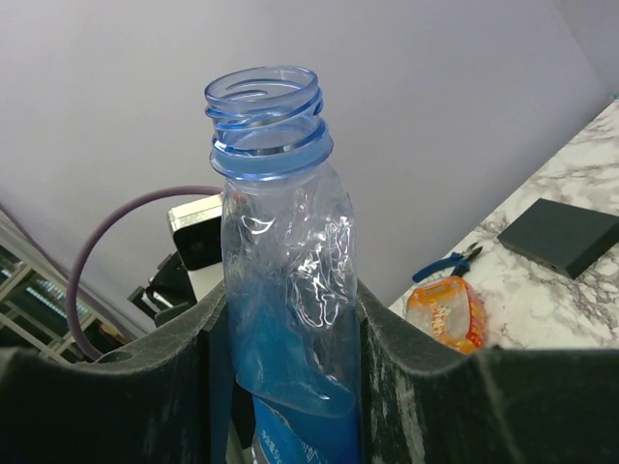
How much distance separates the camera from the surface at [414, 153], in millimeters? 761 mm
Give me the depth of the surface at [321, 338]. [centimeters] 9.9 cm
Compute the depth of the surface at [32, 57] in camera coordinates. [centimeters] 63.6 cm
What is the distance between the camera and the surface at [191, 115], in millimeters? 691 mm
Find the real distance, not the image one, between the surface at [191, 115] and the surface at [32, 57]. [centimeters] 27.4 cm
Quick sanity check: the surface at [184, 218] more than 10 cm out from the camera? yes
